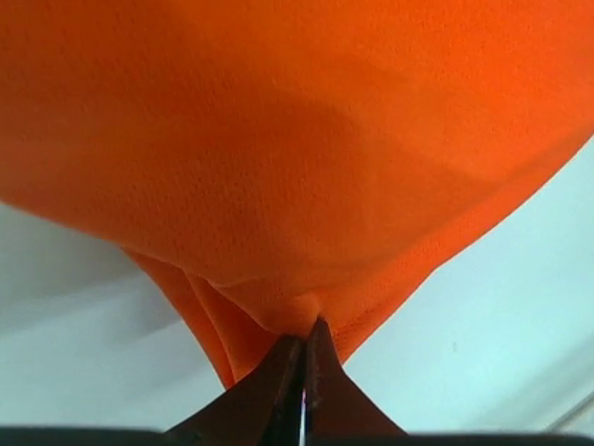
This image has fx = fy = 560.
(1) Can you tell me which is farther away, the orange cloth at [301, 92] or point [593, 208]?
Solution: Point [593, 208].
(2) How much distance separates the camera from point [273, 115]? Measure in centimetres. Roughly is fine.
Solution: Around 12 cm.
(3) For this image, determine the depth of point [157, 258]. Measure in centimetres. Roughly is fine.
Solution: Around 13 cm.
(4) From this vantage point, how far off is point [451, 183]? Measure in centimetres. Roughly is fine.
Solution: Around 13 cm.
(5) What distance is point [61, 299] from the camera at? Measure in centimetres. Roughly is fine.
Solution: Around 15 cm.
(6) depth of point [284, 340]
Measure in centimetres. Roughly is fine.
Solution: Around 13 cm.
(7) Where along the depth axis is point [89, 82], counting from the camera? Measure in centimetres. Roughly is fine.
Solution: Around 11 cm.
